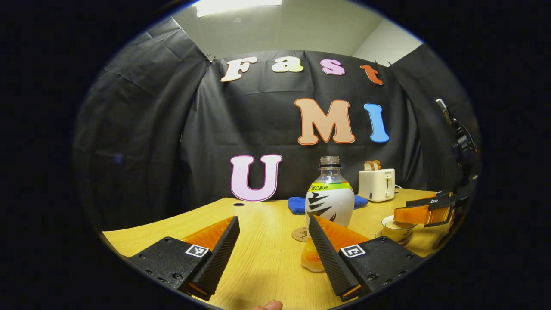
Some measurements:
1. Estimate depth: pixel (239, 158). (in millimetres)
That's 755 mm.
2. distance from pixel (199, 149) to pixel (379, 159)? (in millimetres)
1115 mm or so.
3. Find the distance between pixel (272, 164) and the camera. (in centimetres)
73.9 cm, roughly.
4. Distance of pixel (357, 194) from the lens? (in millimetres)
It's roughly 671 mm from the lens.
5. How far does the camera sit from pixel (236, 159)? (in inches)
It's 29.7 in away.
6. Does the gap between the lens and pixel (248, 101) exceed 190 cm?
No
